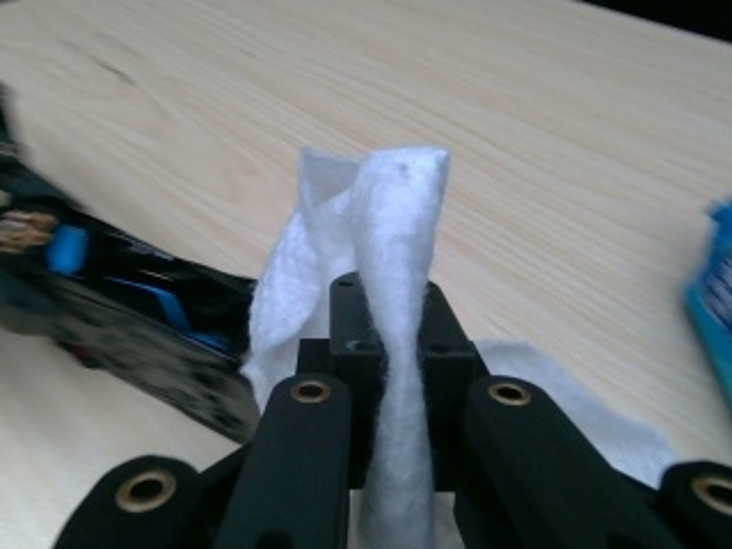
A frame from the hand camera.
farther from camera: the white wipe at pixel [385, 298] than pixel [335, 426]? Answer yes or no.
Yes.
